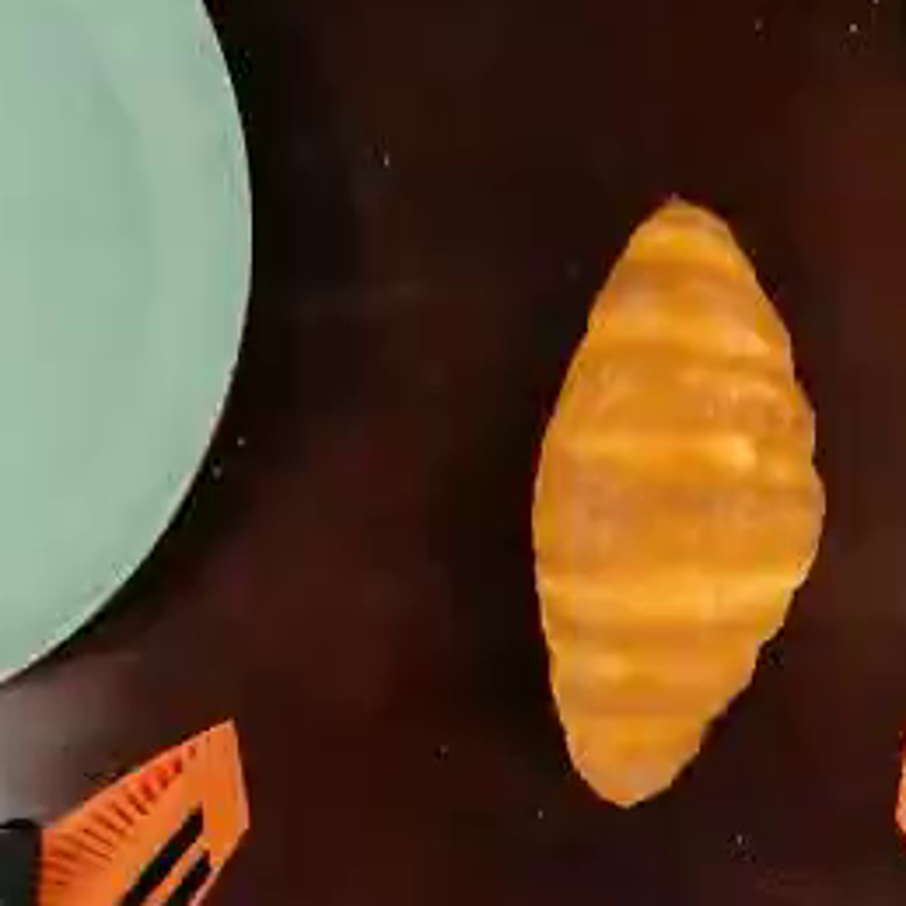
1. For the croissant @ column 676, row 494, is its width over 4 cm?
Yes
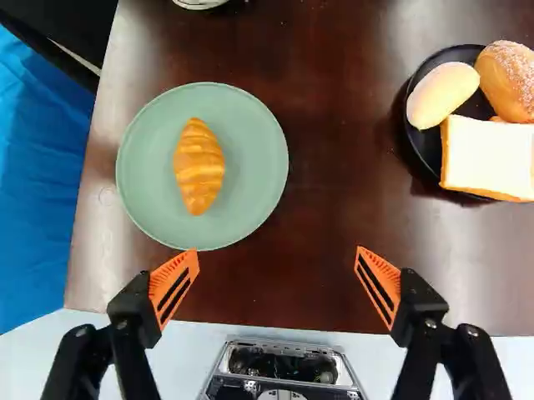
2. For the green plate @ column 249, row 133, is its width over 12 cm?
Yes
